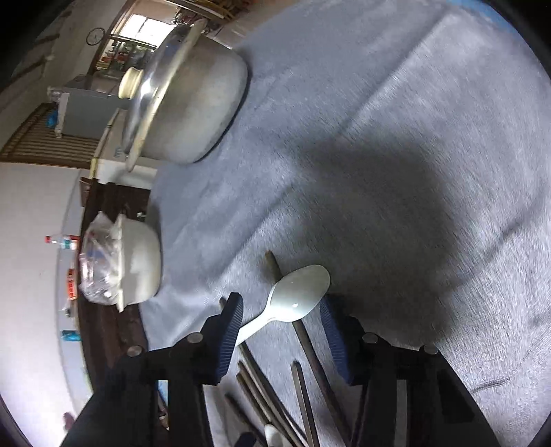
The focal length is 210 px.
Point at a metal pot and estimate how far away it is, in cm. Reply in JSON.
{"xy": [186, 97], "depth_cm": 14.9}
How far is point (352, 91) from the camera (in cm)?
11.4
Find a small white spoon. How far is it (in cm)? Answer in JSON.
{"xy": [293, 297], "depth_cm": 12.3}
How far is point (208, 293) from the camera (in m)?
0.214
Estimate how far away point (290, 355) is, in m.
0.137
